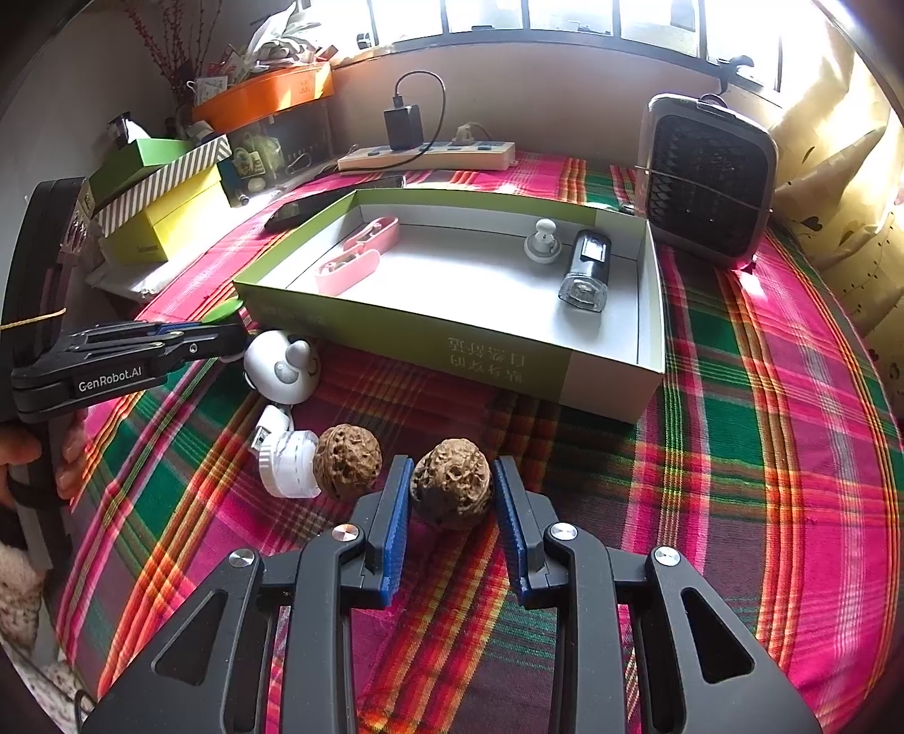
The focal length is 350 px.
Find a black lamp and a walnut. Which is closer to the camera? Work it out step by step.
Black lamp: pixel (586, 270), depth: about 17.8 cm
Walnut: pixel (451, 484), depth: about 10.3 cm
Depths: 10.3 < 17.8
Closer to the camera: walnut
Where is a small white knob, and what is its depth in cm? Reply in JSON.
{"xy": [543, 241], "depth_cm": 20.6}
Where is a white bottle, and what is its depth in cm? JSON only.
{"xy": [287, 463], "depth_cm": 11.6}
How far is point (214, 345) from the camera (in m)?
0.163
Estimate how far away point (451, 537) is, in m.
0.119
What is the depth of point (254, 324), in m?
0.215
